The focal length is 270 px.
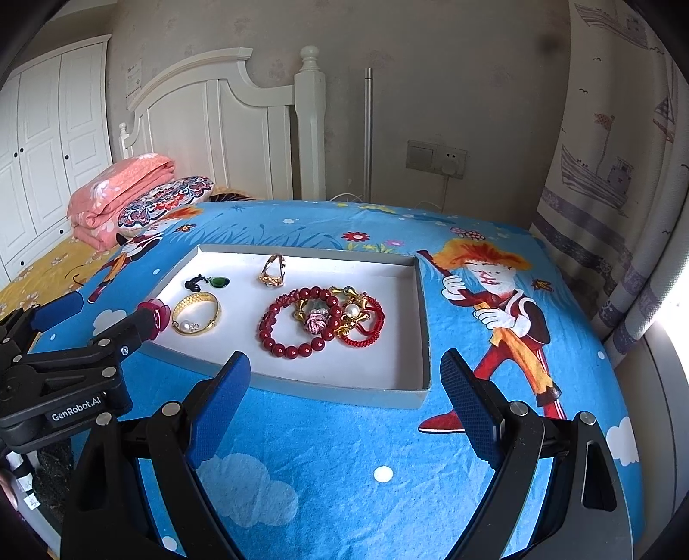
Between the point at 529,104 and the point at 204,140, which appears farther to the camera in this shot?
the point at 204,140

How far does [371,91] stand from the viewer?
57.1cm

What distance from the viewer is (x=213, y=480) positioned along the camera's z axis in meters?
0.134

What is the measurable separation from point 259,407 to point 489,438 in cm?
17.5

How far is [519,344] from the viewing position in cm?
23.2

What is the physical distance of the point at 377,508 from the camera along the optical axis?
0.415 feet

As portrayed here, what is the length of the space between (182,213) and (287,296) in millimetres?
419

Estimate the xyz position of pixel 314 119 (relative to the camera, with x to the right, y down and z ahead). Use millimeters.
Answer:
(-97, -503, 692)

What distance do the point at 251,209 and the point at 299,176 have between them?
1.449 feet

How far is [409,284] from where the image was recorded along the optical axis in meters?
0.298

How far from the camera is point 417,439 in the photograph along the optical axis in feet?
0.546

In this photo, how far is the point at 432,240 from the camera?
40.2 centimetres

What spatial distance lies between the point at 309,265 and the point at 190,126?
1094 mm

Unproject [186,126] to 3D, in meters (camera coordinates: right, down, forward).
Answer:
(-0.726, -0.715, 0.883)

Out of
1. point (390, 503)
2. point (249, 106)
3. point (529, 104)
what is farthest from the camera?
point (249, 106)

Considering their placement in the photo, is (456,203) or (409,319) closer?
(409,319)

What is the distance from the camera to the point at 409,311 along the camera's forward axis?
267 millimetres

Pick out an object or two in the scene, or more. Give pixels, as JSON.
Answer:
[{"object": "red cord bracelet", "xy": [366, 332]}, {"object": "curtain", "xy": [616, 172]}, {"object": "gold bracelet", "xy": [351, 317]}]
